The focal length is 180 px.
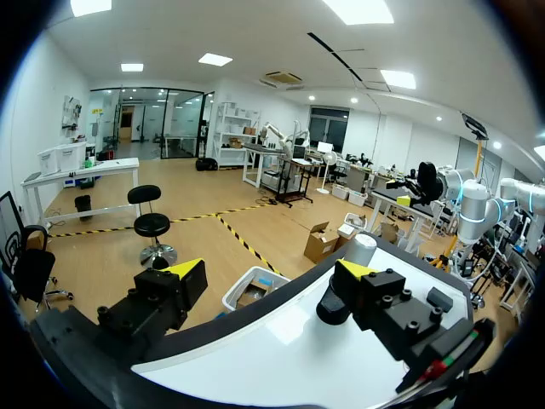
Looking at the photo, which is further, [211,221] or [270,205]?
[270,205]

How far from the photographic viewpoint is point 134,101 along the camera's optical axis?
12.589 feet

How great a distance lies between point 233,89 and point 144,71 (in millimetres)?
2848

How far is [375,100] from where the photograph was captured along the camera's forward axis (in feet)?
11.181

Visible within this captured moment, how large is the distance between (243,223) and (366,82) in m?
3.525

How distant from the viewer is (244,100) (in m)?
4.776

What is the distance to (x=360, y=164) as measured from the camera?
412.0cm

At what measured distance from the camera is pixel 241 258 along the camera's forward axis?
163.4 centimetres

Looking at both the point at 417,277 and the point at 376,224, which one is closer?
the point at 417,277

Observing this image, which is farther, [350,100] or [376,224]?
[350,100]

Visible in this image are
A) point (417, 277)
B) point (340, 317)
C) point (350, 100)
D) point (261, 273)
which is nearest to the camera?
point (340, 317)

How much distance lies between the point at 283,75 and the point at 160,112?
4.100 meters

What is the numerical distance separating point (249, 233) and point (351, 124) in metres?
5.031

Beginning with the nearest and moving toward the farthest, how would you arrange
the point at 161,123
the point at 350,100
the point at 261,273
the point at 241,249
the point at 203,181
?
the point at 261,273 → the point at 241,249 → the point at 203,181 → the point at 350,100 → the point at 161,123

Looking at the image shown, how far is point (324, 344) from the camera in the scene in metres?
0.253

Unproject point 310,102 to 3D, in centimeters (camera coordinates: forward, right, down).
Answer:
(562.6, 134.5, -339.9)

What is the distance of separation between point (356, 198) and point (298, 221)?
1854mm

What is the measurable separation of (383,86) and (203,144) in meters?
5.643

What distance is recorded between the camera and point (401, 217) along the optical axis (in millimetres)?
3344

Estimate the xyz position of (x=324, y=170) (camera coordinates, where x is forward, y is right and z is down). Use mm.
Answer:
(5470, 1627, -885)

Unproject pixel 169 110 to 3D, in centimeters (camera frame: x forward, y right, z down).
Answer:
(485.9, -347.2, -300.5)

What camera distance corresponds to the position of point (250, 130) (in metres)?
5.050

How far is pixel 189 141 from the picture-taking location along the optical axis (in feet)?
18.366
